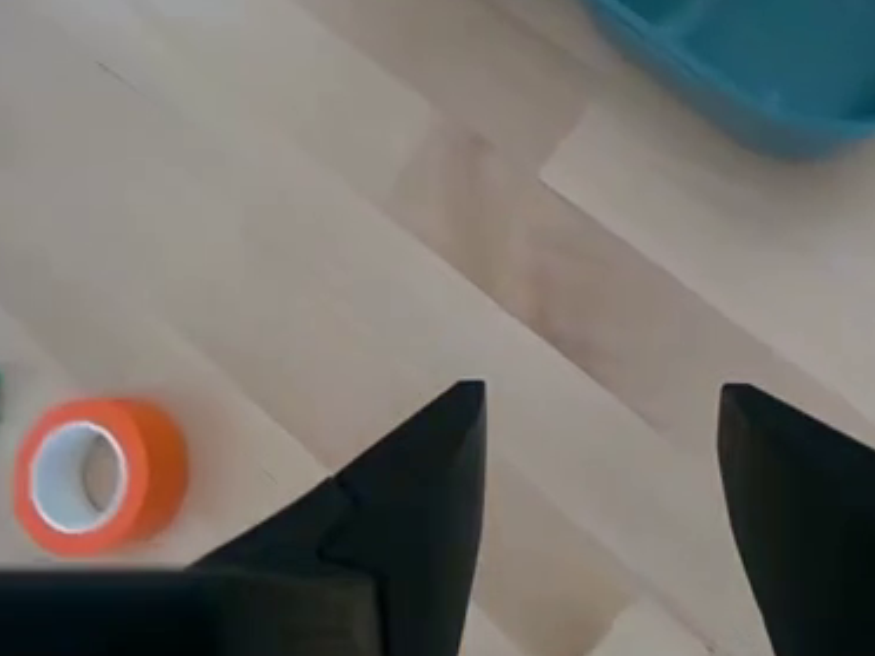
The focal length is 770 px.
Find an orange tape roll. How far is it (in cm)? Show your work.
Pixel: (74, 527)
Endpoints: (15, 477), (186, 477)
Size in the image = 186 - 15 = 171 px
Physical size: about 6.5 cm
Distance = focal length * physical size / size in the image = 770 * 6.5 / 171 = 29.3 cm
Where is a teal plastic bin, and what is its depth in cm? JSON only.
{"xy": [793, 15], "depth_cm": 28.1}
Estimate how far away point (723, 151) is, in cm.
28.4
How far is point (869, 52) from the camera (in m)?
0.273
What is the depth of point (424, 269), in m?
0.303
